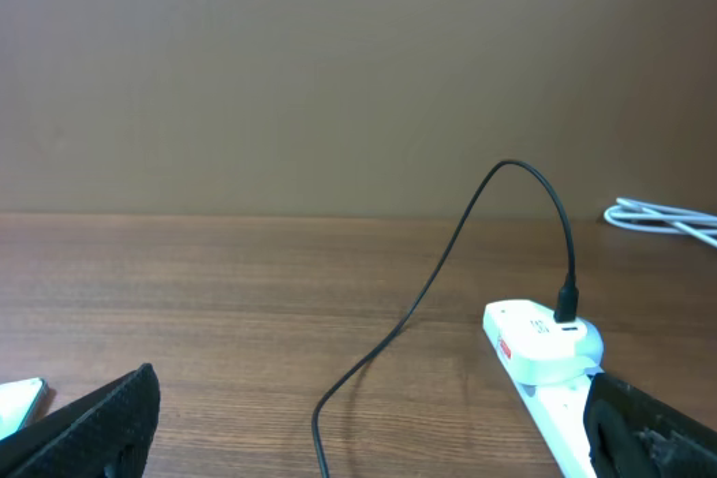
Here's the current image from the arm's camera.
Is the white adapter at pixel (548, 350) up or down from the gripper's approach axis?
Down.
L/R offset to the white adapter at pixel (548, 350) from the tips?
Right 118 millimeters.
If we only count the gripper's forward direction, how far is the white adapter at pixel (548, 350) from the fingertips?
168 millimeters.
